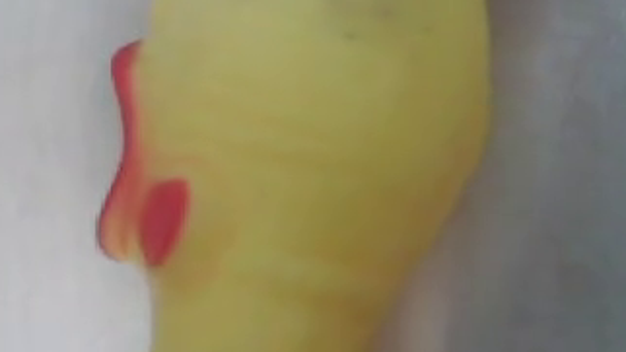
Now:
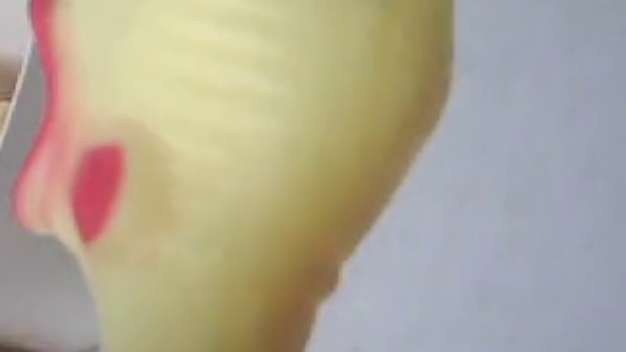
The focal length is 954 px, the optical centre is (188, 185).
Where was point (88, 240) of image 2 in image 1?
moved
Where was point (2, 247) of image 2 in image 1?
out of view
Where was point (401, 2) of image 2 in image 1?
moved
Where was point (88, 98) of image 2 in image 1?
moved
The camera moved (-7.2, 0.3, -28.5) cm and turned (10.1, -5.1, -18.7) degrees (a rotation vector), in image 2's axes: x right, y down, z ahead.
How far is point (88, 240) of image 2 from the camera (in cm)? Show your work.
Match in image 1: it moved, so can't triangulate
Estimated depth ≈ 9.8 cm
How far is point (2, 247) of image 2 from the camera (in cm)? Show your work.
Match in image 1: out of view, so can't triangulate
Estimated depth ≈ 38.0 cm
